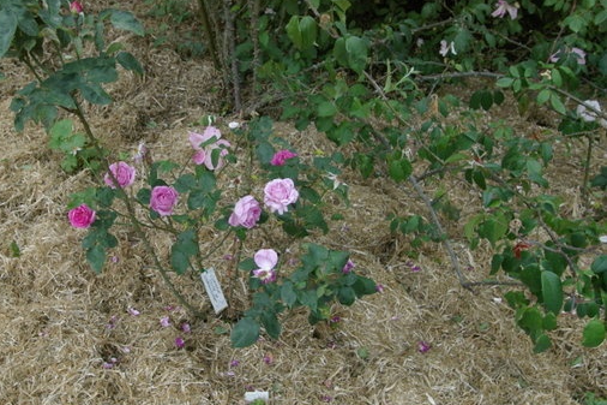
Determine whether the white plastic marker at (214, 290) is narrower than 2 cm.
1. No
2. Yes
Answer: 1
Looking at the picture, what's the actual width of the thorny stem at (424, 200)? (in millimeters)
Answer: 11 mm.
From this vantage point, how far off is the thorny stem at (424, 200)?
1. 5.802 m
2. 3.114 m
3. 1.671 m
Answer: 3
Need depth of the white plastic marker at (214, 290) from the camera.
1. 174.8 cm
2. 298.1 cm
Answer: 1
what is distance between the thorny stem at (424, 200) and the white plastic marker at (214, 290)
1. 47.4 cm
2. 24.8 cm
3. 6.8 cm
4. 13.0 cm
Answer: 1
